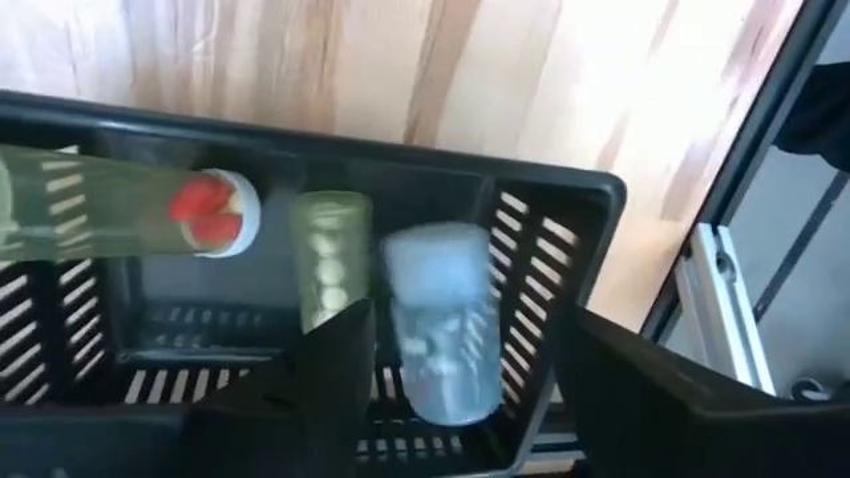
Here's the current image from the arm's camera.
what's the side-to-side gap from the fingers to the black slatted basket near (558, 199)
right 3.0 centimetres
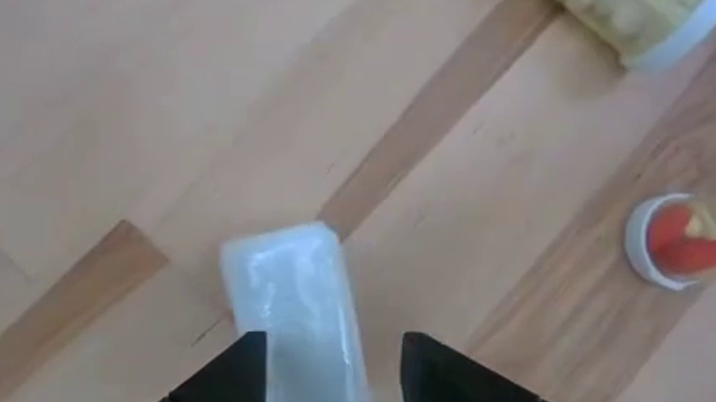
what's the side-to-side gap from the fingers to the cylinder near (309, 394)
left 0.4 centimetres
